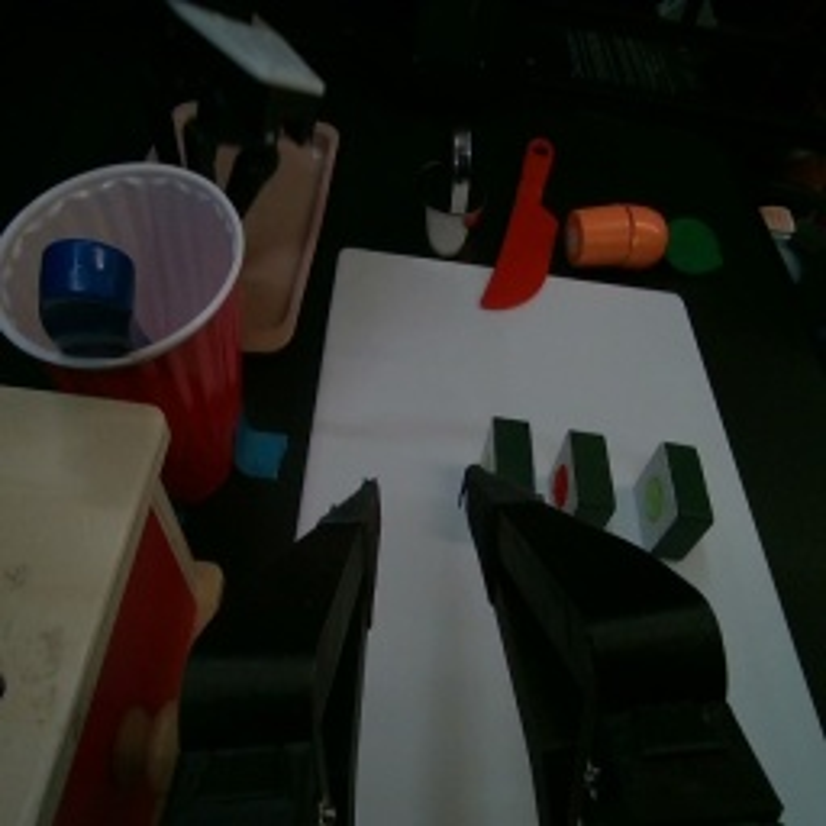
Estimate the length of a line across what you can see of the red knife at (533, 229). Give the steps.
Physical span ≈ 4.1 cm
Edges: (508, 222), (557, 236)
Apparent span = √((557 - 508)² + (236 - 222)²) = 51 px
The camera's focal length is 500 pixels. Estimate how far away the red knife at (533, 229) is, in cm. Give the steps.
Distance = focal length · physical span / apparent span = 500 · 4.1 / 51 = 40.2 cm
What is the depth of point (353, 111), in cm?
48.2
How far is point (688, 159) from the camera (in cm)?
49.4
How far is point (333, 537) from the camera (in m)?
0.105
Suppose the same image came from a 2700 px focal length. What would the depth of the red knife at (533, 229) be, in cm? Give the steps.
Distance = focal length · physical span / apparent span = 2700 · 4.1 / 51 = 217.1 cm
